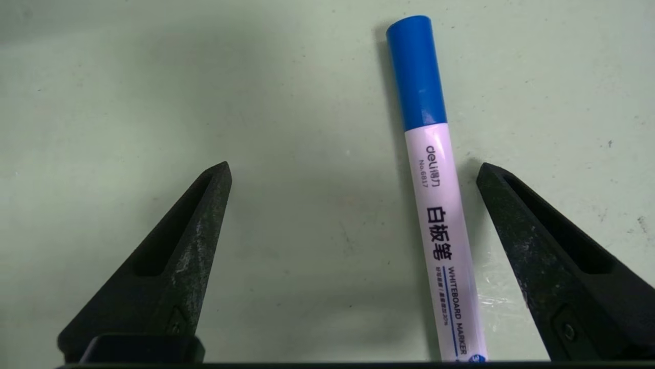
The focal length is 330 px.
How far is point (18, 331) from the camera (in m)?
0.133
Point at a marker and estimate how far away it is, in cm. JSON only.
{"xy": [462, 347], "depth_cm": 10.8}
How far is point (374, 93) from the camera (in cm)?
11.2
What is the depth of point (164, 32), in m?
0.117
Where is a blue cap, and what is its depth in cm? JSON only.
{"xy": [410, 40], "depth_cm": 10.1}
